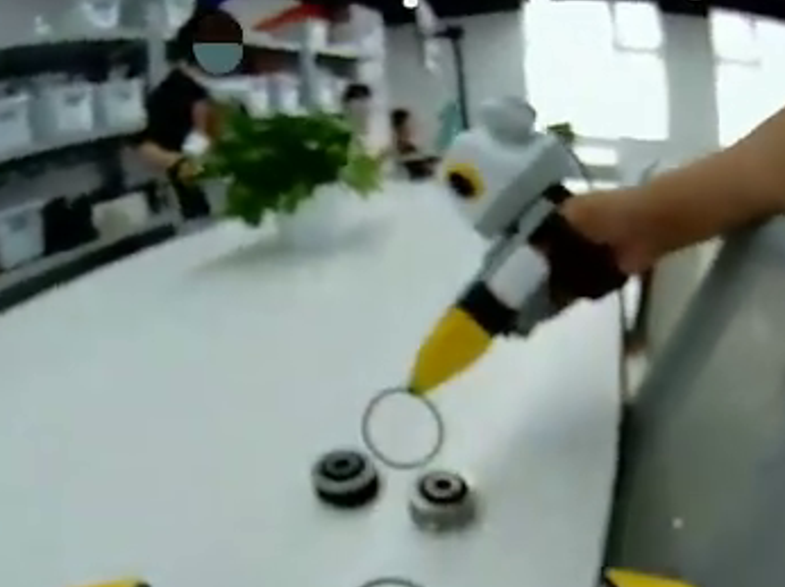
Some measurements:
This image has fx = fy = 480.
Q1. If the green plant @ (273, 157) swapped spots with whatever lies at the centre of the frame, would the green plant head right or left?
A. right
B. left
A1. A

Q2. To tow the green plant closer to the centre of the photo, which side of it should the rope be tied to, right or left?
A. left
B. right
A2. B

